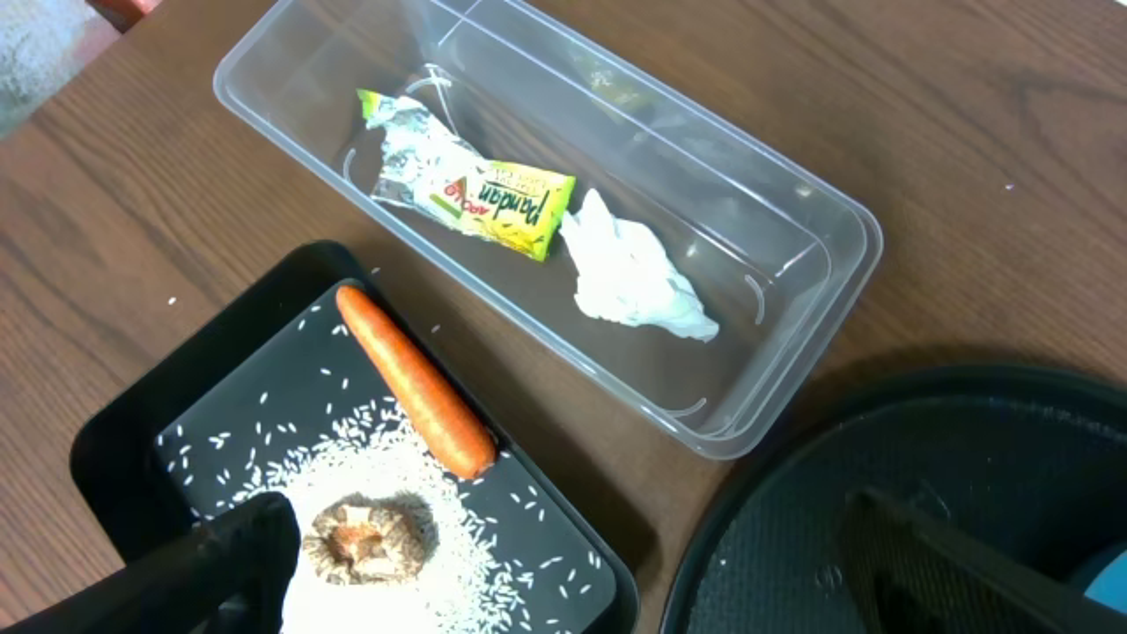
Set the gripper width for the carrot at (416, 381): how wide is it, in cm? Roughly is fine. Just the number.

3

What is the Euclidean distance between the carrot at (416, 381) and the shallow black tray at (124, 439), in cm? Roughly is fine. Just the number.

18

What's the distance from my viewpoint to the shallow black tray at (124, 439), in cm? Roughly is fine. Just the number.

33

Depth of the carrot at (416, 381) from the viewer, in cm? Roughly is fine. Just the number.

32

